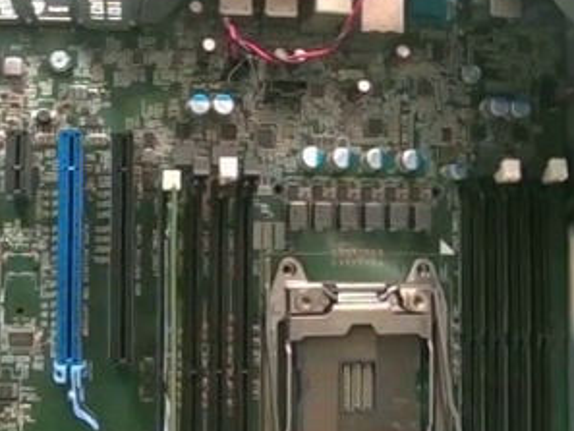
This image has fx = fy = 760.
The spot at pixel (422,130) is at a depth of 327 millimeters.
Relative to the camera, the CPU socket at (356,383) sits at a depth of 313 millimeters.
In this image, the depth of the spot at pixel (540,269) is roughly 333 millimeters.
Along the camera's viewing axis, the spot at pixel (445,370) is 318 millimeters out.
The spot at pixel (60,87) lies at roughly 296 millimeters from the camera.
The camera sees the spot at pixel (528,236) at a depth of 334 millimeters.
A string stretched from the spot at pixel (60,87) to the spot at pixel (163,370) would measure 119 millimeters.
